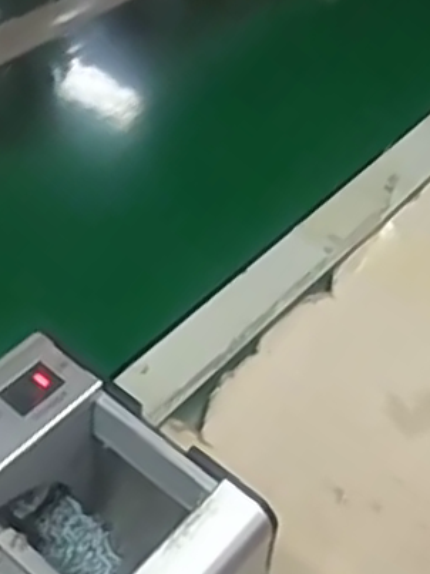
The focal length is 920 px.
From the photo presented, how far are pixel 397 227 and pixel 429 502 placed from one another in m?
0.200

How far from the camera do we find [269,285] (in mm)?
580

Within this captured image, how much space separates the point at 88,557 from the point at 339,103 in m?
1.137

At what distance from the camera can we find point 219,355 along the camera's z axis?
1.779 feet

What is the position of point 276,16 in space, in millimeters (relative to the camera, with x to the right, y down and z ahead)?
(92, -402, 1328)

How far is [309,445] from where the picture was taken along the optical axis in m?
0.510

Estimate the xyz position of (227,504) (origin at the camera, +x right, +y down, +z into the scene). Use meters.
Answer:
(0.004, 0.074, 0.324)

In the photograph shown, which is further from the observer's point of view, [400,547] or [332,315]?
[332,315]

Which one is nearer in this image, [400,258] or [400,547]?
[400,547]

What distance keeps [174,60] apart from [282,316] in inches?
34.83

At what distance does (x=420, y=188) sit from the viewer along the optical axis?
0.650m

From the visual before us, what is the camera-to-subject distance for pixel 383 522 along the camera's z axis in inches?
19.17

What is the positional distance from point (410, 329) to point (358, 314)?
33 mm

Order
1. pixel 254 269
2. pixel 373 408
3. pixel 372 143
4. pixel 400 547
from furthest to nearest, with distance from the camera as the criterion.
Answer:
pixel 372 143 > pixel 254 269 > pixel 373 408 > pixel 400 547

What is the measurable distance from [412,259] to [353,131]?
0.890 meters

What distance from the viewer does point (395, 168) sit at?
0.658 metres

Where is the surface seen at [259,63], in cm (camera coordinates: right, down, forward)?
(6.9, -34.4, 138.4)

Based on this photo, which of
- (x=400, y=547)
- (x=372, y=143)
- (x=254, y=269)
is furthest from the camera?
(x=372, y=143)

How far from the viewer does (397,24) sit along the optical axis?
131.8 centimetres

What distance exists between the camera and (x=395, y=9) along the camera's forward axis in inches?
51.15

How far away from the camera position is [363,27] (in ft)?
4.365

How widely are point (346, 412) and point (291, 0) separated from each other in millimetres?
925
